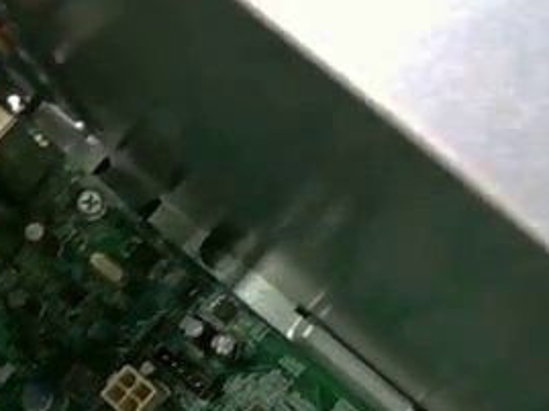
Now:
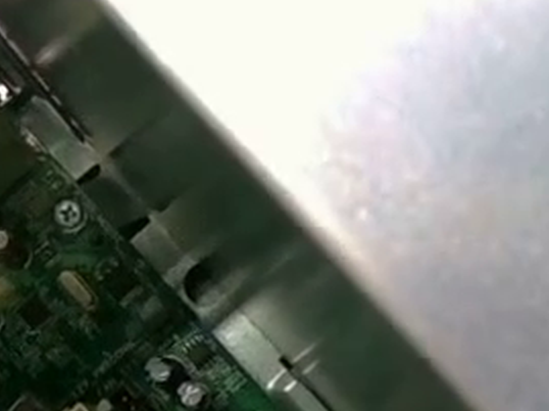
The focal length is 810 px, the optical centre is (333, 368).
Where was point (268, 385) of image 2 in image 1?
[288, 332]
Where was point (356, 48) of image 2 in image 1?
out of view
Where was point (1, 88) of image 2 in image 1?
[13, 99]
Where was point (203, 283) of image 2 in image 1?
[216, 251]
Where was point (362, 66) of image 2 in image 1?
out of view
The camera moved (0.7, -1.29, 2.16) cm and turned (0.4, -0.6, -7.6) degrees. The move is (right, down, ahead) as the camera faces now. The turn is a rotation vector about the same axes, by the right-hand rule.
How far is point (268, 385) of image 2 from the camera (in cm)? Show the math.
Match in image 1: (288, 332)
Lens distortion: small
With the camera's turn undone = (288, 332) rotated by (-0.4, 0.6, 7.6) degrees = (301, 333)
Parallax in y = 333 − 385 = -52 px
Pixels from centre = 333 − 368 = -35 px
Depth = (focal length × move down − pixels from centre × move ahead) / parallax = (810 × (-1.29) − (-35) × 2.16) / (-52) = (-1044.9 − (-75.6)) / (-52) = -969.3 / (-52) = 18.6 cm
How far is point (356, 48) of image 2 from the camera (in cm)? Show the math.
Match in image 1: out of view, so can't triangulate
Estimated depth ≈ 4.2 cm
